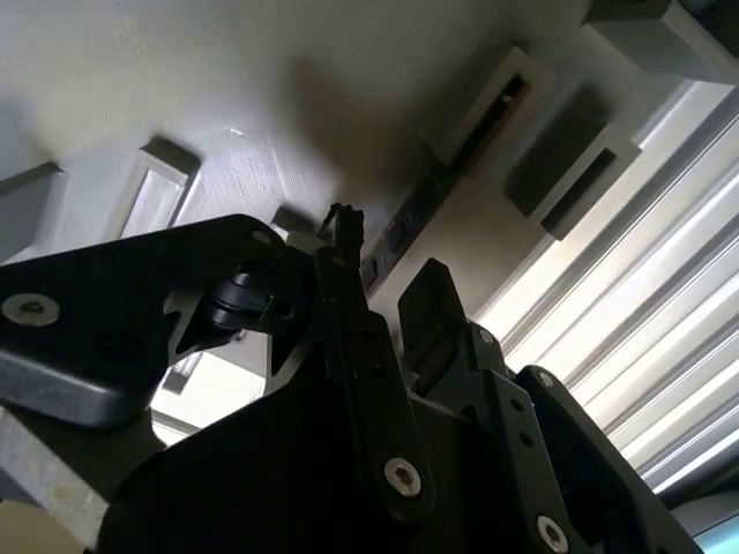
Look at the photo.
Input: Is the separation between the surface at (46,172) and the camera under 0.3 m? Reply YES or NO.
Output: YES
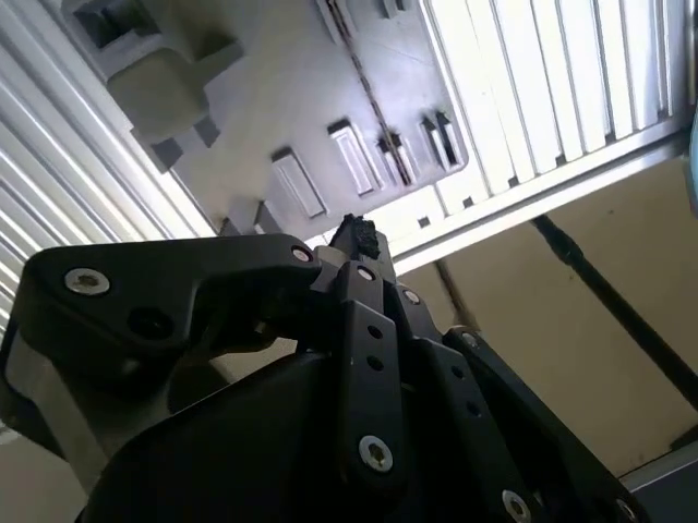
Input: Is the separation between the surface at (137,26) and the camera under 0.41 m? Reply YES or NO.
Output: YES
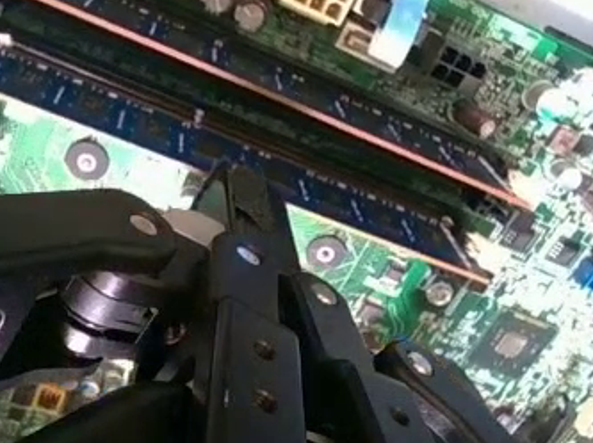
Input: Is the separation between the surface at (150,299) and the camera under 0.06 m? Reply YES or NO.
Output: NO
